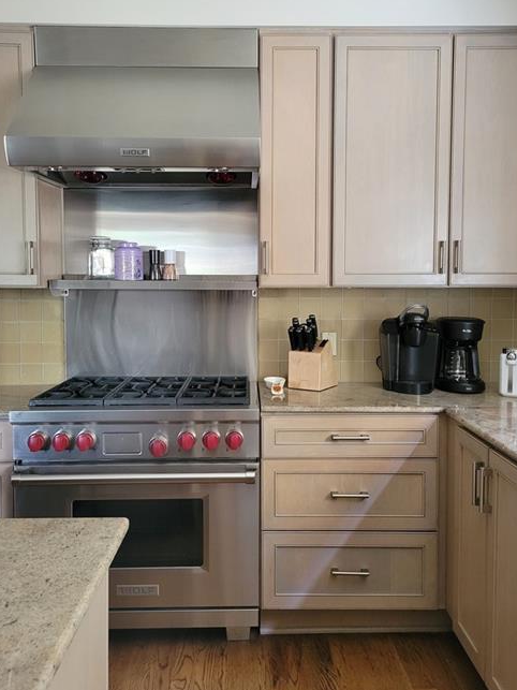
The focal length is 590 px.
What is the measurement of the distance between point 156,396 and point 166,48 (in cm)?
144

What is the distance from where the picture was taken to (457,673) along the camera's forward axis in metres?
2.20

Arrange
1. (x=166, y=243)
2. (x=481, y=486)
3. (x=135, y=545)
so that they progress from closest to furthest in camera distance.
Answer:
(x=481, y=486)
(x=135, y=545)
(x=166, y=243)

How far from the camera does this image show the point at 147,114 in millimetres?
2186

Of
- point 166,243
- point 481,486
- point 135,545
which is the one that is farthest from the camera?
point 166,243

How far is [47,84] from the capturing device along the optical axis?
2.27m

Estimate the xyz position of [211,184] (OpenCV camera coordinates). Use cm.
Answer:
(-22, -75, 270)

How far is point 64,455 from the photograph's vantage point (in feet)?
7.44

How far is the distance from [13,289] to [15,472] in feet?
3.14

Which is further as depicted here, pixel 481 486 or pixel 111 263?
pixel 111 263

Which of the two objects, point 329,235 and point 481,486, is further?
point 329,235

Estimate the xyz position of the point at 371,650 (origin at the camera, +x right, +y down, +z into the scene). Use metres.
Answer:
(0.44, 1.18, 2.34)

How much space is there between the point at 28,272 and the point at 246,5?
56.1 inches

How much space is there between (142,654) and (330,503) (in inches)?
36.2

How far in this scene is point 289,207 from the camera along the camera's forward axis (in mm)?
2451

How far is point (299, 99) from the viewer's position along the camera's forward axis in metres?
2.41

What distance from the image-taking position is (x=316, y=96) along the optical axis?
94.7 inches

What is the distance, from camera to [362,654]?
91.2 inches

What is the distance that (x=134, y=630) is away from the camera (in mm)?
2438

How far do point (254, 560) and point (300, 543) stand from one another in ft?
0.63

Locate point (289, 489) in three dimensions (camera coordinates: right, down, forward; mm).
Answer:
(119, 566, 2331)

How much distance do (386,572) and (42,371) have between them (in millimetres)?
1790
